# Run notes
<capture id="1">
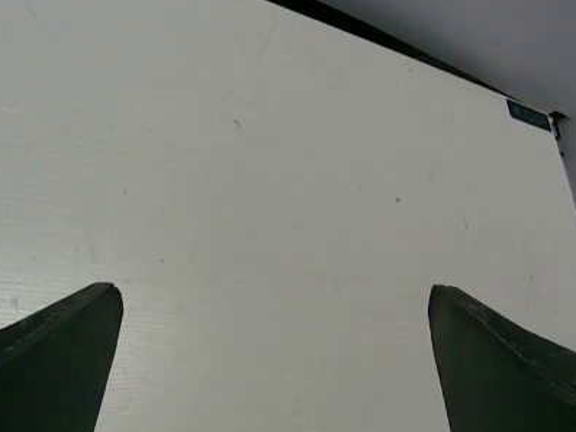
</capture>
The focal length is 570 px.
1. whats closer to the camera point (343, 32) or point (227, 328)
point (227, 328)
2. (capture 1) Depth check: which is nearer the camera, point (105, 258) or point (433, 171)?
point (105, 258)
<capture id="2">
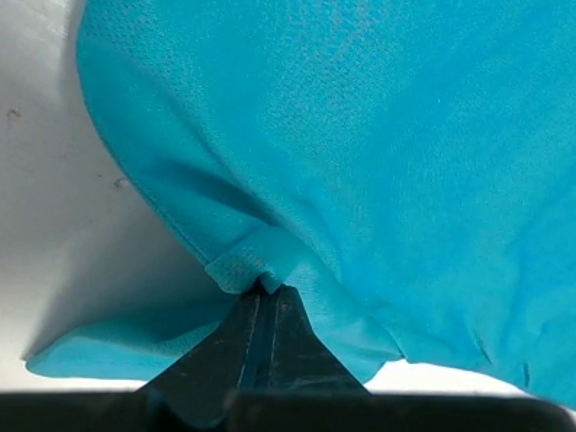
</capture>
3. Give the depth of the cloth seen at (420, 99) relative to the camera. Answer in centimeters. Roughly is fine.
18 centimetres
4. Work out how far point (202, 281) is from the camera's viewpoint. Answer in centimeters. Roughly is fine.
20 centimetres
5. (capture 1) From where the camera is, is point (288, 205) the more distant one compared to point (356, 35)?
no
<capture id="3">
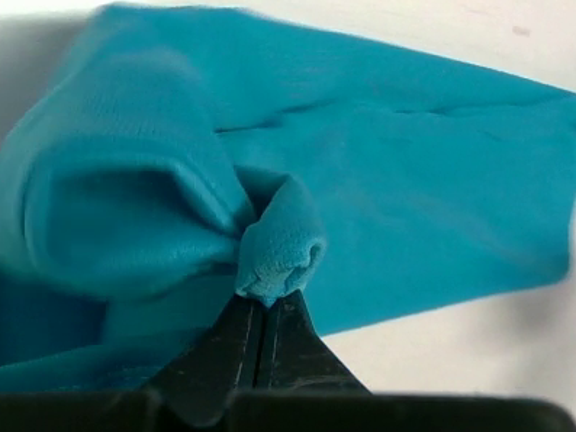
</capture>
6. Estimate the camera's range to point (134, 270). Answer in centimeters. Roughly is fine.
15 centimetres
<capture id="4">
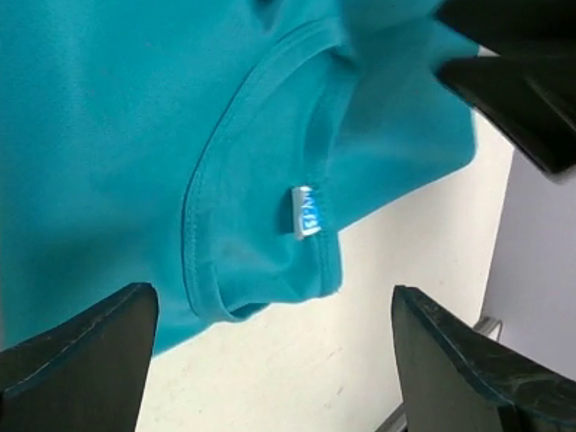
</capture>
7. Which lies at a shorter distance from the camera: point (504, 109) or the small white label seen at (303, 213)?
point (504, 109)
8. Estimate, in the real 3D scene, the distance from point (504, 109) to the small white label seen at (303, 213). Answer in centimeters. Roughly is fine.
11 centimetres
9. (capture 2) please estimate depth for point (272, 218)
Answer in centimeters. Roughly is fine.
18 centimetres
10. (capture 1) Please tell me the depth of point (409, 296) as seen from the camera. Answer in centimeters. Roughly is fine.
59 centimetres
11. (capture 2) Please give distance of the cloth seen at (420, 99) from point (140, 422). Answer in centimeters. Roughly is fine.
16 centimetres
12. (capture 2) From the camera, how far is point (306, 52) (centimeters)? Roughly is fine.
15 centimetres
